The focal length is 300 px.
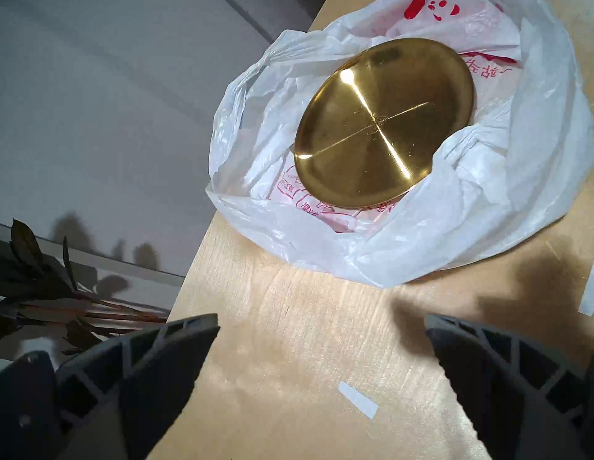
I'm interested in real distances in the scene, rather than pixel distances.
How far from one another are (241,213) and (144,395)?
25.6cm

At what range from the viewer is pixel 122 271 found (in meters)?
1.417

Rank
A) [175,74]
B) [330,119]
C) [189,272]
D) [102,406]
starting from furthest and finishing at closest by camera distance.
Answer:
1. [175,74]
2. [189,272]
3. [330,119]
4. [102,406]

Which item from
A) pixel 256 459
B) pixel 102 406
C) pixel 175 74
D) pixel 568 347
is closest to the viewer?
pixel 102 406

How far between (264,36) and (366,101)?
165.3 centimetres

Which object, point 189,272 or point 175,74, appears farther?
point 175,74

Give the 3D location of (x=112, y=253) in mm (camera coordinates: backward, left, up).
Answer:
(-1463, 907, -112)

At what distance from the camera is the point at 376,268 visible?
0.702 ft

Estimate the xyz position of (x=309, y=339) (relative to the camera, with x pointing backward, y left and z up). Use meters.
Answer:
(-0.322, -0.013, -0.118)

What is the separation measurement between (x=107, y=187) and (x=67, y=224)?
24.6 cm

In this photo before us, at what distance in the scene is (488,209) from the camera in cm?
15.1

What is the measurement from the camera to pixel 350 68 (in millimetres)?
385

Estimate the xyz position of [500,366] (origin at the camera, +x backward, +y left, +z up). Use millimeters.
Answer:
(-65, -50, -34)

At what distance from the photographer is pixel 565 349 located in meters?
0.174

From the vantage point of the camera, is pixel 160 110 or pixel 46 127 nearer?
pixel 46 127

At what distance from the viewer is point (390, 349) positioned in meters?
0.261

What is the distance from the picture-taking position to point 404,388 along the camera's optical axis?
0.242 meters

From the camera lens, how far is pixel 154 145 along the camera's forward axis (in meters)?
1.442

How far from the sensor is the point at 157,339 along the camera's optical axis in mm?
87

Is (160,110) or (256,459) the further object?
(160,110)

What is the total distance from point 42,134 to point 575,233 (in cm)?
162.7

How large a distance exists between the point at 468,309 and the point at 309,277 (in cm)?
17.6

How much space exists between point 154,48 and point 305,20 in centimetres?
105.2
